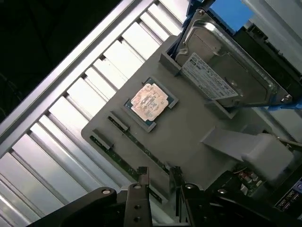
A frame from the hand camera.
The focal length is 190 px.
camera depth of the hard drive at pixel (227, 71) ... 16.5 centimeters
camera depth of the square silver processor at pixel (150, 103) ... 26.3 centimeters
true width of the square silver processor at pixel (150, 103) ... 4.9 centimeters
